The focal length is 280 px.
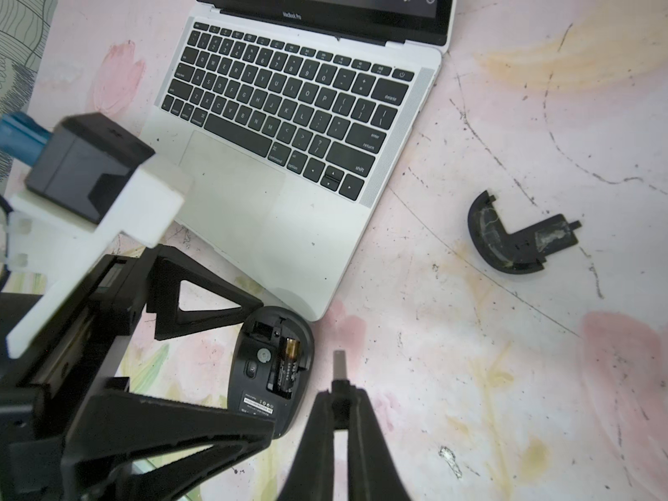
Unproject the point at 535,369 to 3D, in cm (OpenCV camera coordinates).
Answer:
(12.1, 6.6, 16.6)

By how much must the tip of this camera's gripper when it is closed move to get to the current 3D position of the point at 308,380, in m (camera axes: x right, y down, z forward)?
(-0.021, 0.041, 0.115)

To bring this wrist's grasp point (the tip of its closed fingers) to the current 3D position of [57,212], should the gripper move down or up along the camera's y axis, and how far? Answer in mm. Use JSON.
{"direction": "up", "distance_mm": 62}

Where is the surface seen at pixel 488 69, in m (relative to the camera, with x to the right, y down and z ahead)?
(0.109, -0.120, 0.194)

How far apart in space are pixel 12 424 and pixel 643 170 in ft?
1.02

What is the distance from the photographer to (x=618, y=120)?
0.16 metres

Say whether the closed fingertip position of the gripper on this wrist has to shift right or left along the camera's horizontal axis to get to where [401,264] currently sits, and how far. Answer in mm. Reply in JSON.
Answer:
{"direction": "right", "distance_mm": 47}

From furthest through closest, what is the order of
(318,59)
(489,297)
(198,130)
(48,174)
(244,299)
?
(198,130) > (318,59) > (244,299) > (489,297) > (48,174)

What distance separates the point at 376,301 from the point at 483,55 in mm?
181

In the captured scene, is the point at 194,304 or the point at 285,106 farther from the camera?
the point at 194,304

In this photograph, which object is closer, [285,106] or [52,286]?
[52,286]

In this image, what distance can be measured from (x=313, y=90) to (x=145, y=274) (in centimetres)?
18.6

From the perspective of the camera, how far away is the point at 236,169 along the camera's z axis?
0.880 feet

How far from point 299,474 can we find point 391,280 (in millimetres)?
154

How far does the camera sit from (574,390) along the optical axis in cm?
15.8

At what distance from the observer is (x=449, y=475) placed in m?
0.18

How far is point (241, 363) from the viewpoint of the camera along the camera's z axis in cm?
21.5

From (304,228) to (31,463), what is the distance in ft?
0.58

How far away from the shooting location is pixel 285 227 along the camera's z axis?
23.8cm

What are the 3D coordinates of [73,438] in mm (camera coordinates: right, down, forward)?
(-85, 57, 95)

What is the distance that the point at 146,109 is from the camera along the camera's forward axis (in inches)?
13.87

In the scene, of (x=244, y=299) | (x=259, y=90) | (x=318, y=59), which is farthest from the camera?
(x=259, y=90)

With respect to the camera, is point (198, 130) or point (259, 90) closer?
point (259, 90)

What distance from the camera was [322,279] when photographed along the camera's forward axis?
218mm

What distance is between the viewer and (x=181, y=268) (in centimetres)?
19.7

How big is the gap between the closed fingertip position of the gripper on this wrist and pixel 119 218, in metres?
0.11

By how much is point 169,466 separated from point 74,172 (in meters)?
0.12
